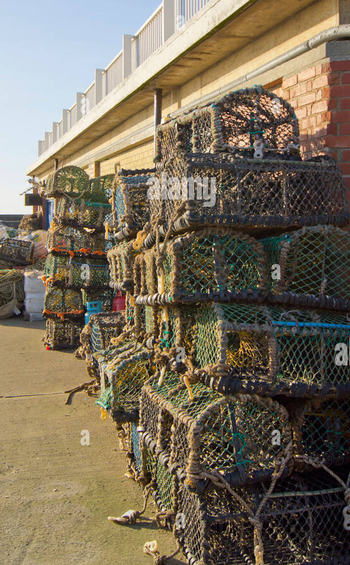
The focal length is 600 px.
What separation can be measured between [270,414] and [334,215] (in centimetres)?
127

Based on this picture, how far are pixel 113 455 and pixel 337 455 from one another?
2.04m

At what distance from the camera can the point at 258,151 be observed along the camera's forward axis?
3867 millimetres

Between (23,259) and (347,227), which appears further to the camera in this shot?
(23,259)

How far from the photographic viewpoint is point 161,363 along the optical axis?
167 inches

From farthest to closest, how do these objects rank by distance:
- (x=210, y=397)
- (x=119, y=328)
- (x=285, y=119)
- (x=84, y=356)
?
1. (x=84, y=356)
2. (x=119, y=328)
3. (x=285, y=119)
4. (x=210, y=397)

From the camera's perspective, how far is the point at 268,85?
544 cm

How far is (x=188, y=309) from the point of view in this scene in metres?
3.80

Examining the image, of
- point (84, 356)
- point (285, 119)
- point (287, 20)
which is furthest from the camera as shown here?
point (84, 356)

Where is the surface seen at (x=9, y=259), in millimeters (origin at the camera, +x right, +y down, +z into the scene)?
(-3448, -483, 12594)

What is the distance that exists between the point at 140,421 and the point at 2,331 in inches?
256

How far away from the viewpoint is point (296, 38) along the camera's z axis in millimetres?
4920

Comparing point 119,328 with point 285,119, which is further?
point 119,328

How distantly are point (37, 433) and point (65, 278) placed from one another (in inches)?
137

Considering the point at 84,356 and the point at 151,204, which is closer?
the point at 151,204

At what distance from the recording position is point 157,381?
420 centimetres

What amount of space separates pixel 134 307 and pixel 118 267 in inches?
35.4

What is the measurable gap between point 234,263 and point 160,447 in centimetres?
118

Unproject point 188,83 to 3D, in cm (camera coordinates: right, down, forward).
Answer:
(18, -267, 786)

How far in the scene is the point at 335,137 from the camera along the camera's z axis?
4357 millimetres

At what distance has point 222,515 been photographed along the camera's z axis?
3.12 m

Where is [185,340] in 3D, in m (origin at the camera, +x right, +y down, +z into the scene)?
(0.07, 0.36, 3.81)

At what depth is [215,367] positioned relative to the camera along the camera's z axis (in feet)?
10.3
